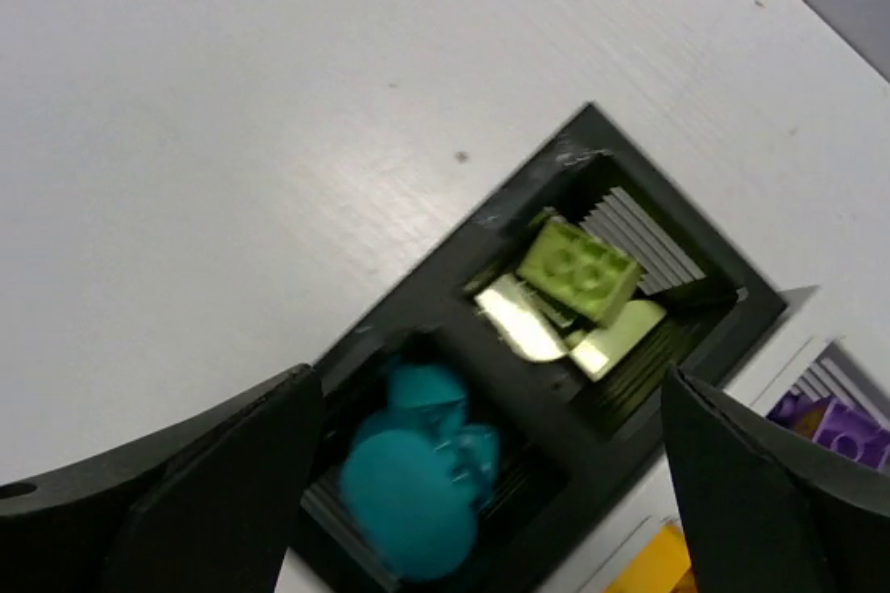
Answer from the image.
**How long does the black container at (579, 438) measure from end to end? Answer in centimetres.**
18.4

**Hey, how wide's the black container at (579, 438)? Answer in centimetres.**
10.7

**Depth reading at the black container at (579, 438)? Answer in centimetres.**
22.3

